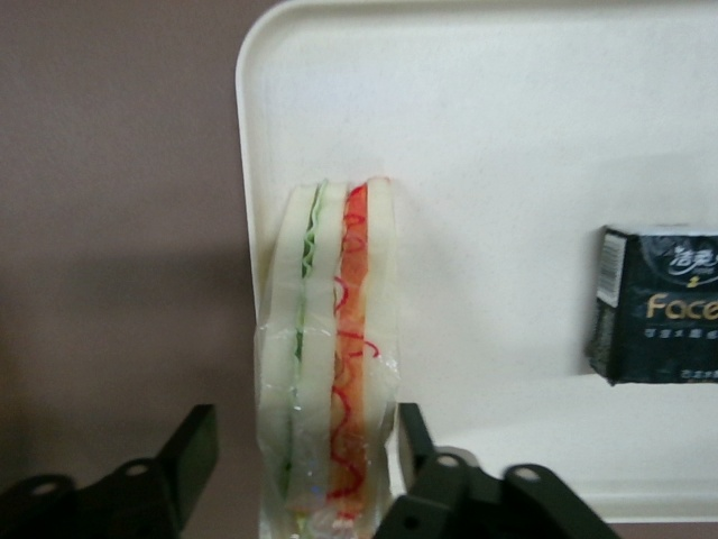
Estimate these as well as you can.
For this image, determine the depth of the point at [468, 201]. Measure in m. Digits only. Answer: 0.210
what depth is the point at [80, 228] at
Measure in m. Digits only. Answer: 0.218
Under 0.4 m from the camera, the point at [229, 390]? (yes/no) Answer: yes
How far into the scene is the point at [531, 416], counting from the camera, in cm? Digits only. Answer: 23.7
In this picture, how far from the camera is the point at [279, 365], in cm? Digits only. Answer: 15.1
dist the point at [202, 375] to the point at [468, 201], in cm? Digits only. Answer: 16.7
